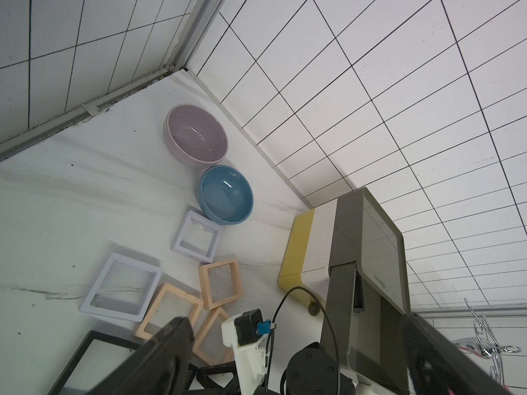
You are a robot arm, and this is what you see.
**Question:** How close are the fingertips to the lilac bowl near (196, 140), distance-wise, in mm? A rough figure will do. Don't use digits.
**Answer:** four hundred forty millimetres

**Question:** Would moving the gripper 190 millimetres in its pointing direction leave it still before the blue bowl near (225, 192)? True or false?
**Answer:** true

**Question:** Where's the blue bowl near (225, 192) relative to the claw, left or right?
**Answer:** left

